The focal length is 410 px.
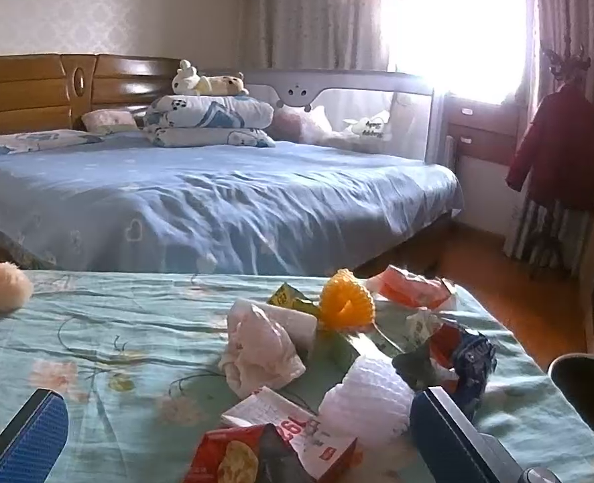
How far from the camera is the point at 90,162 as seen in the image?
122.9cm

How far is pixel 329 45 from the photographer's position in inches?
114.54

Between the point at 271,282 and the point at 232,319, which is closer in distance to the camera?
the point at 232,319

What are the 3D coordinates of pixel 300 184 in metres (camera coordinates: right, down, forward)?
(0.010, -0.129, 0.935)

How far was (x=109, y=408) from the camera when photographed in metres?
0.29

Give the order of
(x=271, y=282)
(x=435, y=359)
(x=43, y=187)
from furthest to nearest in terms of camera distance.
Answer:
(x=43, y=187), (x=271, y=282), (x=435, y=359)

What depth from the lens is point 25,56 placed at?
186.8 centimetres

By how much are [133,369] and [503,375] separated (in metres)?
0.37

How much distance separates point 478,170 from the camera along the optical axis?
2.62 metres

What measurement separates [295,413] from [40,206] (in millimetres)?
788

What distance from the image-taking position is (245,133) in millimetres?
1976

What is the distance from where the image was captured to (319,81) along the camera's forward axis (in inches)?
91.70

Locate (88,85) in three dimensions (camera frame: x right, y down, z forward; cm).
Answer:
(-126.9, -101.5, 225.6)

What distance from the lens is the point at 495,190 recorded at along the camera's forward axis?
2.57 meters

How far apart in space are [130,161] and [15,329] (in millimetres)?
973

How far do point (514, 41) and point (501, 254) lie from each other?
55.95 inches

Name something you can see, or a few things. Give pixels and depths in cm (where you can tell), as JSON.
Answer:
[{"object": "red snack bag", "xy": [242, 478], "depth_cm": 19.3}, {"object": "blue bed", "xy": [208, 202], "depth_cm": 72.0}, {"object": "white foam net", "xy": [369, 404]}]

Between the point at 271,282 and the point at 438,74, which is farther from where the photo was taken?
the point at 438,74
